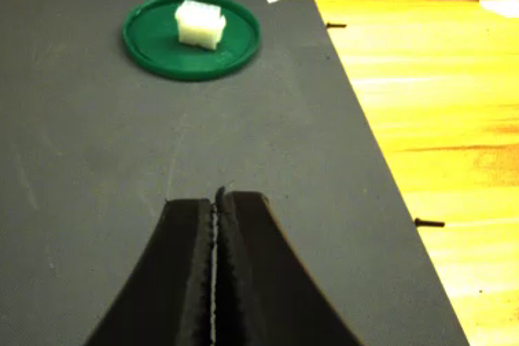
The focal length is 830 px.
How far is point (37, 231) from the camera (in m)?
0.403
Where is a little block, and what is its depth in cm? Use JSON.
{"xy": [198, 22], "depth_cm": 53.5}
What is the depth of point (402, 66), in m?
0.549
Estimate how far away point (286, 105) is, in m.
0.495
